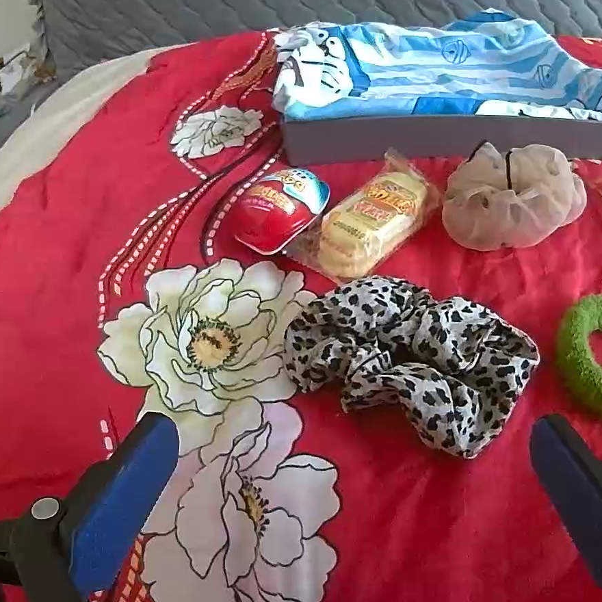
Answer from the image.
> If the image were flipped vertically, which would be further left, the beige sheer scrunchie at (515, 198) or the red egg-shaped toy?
the red egg-shaped toy
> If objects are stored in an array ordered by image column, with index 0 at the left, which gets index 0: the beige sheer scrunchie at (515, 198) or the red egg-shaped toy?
the red egg-shaped toy
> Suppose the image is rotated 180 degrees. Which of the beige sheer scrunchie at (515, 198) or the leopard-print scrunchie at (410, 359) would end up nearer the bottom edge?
the beige sheer scrunchie
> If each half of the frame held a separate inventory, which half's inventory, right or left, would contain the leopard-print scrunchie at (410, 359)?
right
